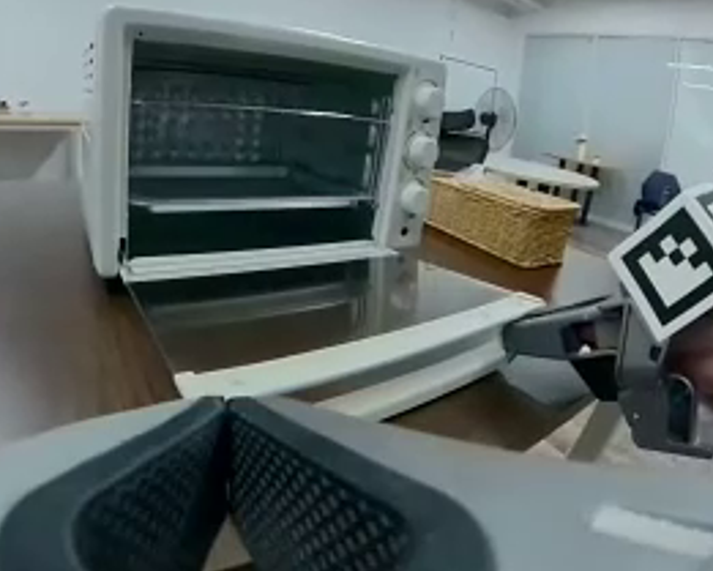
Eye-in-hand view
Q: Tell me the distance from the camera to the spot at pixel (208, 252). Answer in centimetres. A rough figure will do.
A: Maybe 42 cm.
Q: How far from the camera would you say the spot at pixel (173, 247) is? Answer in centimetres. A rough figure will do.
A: The spot at pixel (173, 247) sits about 40 cm away.
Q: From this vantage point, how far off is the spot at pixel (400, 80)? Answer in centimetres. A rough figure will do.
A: That's 47 cm.
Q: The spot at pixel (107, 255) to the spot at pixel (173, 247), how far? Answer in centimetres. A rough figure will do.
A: Around 8 cm, point to point.
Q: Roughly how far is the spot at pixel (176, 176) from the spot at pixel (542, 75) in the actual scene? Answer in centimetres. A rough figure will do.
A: Estimated: 640 cm.
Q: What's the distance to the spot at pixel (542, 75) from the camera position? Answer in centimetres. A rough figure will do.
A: The depth is 549 cm.
